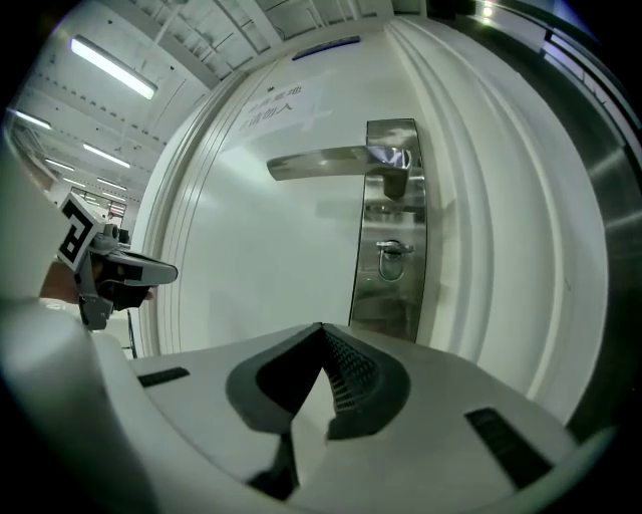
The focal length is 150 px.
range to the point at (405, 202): 14.5 cm.
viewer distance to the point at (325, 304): 16.9 cm.
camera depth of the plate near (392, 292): 13.9 cm.
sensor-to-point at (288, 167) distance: 13.3 cm.
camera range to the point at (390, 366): 5.5 cm.
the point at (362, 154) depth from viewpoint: 10.6 cm.
